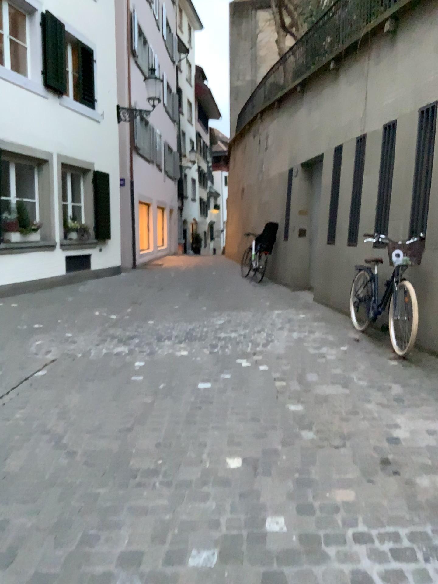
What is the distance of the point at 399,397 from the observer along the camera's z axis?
3701mm

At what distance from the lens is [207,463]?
8.96 feet

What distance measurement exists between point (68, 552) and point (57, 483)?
0.60 m

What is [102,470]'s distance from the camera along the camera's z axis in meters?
2.68

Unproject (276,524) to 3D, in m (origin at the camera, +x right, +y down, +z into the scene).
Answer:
(0.25, 1.04, 2.14)

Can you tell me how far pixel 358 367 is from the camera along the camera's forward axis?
4.51 m

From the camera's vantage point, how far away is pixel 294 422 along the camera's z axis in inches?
129

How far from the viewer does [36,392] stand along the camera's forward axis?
4055mm

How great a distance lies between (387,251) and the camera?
193 inches

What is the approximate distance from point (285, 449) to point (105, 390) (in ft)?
5.84

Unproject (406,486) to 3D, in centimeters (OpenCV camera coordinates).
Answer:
(93, 100, 243)

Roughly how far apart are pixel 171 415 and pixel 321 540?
1634mm

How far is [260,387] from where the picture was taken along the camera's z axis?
158 inches

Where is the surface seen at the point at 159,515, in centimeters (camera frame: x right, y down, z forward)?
(-27, 105, 223)

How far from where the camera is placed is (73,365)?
4.78 metres

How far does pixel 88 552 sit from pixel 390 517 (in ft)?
4.27
